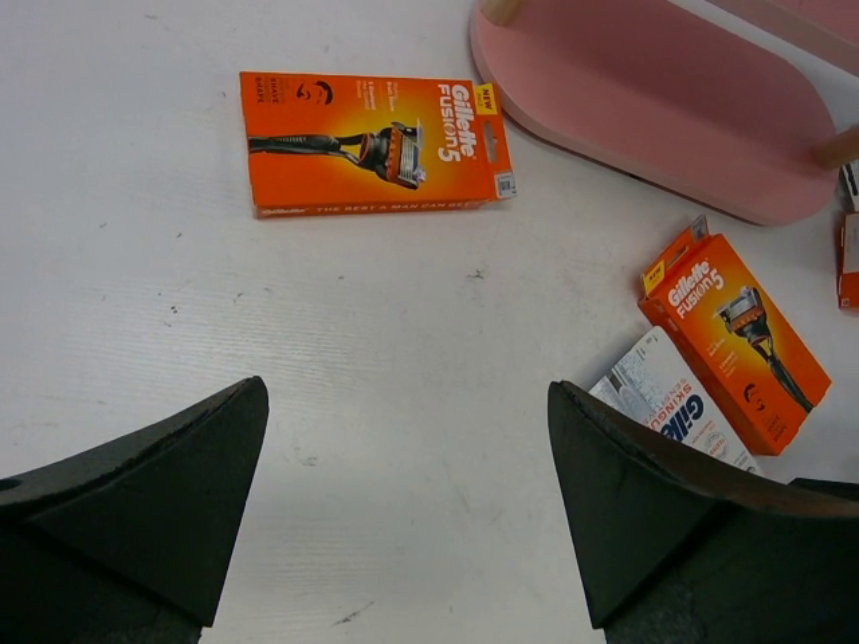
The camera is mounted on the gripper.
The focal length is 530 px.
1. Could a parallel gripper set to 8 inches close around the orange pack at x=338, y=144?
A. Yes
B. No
A
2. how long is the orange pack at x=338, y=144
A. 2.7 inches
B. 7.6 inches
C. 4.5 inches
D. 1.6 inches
B
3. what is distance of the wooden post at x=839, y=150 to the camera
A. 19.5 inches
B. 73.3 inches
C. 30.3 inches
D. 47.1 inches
A
